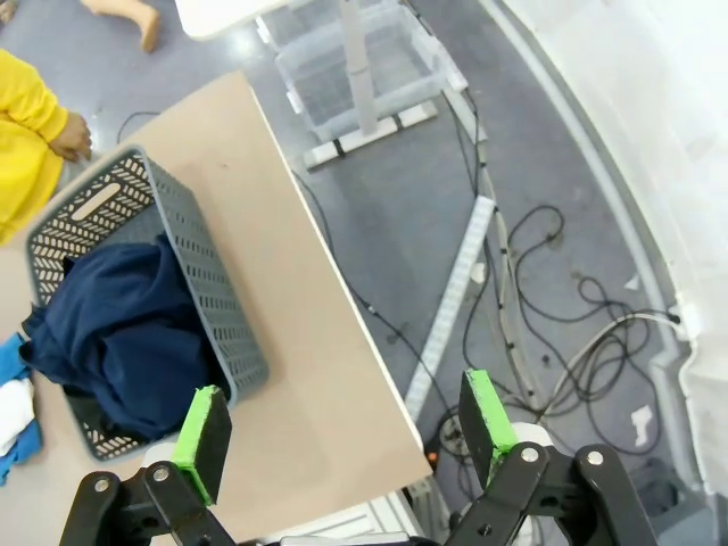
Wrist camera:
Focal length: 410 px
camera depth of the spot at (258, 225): 49.4cm.
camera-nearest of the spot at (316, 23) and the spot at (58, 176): The spot at (58, 176).
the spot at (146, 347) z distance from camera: 31.4cm.
